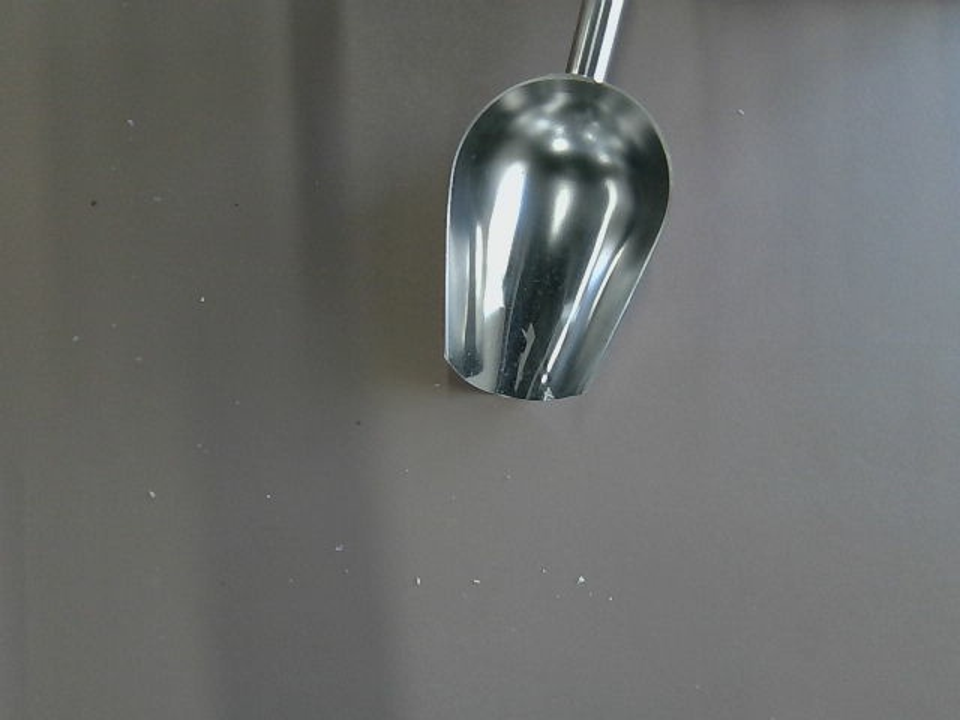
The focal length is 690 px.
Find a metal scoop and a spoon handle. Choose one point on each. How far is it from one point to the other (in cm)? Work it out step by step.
Metal scoop: at (561, 168), depth ≈ 30.5 cm
Spoon handle: at (594, 38), depth ≈ 29.6 cm
Difference across the image ≈ 5.5 cm
Depth difference = 30.5 - 29.6 = 0.9 cm
Distance = √(difference across the image² + depth difference²) = √(5.5² + 0.9²) = 5.6 cm
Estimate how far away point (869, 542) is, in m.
0.348
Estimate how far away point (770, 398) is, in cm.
34.5
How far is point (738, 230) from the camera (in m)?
0.343
